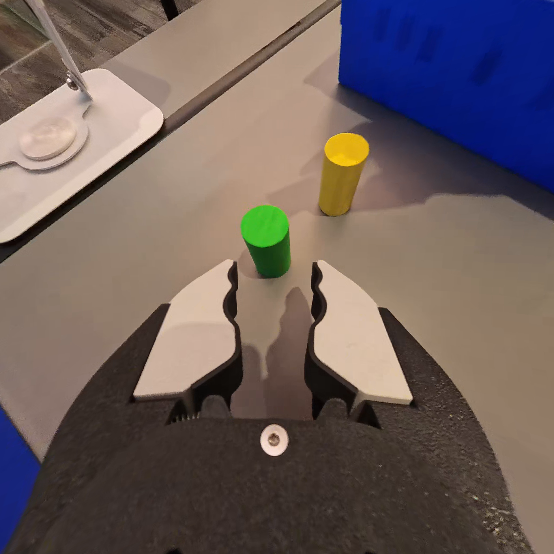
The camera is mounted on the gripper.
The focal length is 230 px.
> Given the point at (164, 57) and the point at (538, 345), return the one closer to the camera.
The point at (538, 345).
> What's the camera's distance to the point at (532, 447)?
Approx. 14.8 cm.
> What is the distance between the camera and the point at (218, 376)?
Approx. 6.7 cm.
